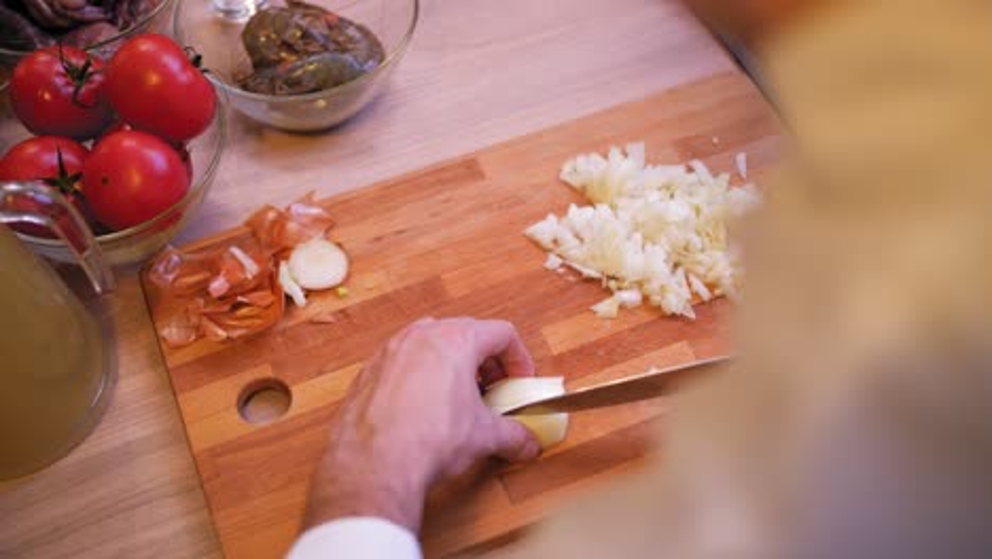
Distance of the tomato at pixel 160,87 from the lens? -> 36.5 inches
Distance of the knife from the lens? -> 34.3 inches
Distance of the surface at 569,202 from the lens? -> 39.0 inches
